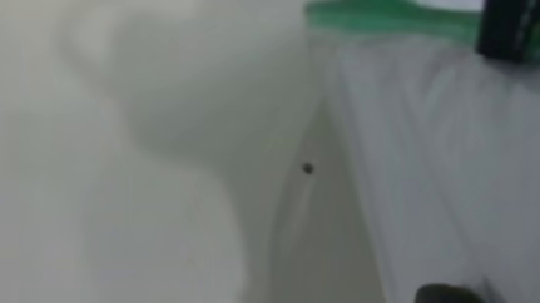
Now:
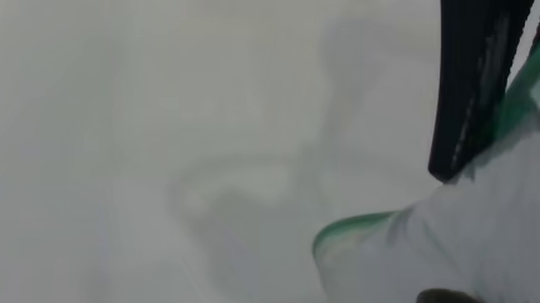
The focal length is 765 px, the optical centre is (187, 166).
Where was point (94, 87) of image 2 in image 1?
out of view
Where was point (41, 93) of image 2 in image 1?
out of view
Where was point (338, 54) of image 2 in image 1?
out of view
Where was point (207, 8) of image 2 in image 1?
out of view
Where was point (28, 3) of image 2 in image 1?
out of view
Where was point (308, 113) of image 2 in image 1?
out of view
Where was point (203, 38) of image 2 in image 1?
out of view
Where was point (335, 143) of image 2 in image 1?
out of view
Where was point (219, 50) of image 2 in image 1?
out of view
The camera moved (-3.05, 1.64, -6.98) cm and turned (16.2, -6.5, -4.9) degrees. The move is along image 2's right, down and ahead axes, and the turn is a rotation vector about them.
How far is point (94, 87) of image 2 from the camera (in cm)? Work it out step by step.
Same point in image 1: out of view, so can't triangulate
Depth by eye: about 45.0 cm
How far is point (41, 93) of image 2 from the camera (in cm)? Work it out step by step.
Same point in image 1: out of view, so can't triangulate
Depth by eye: about 44.9 cm
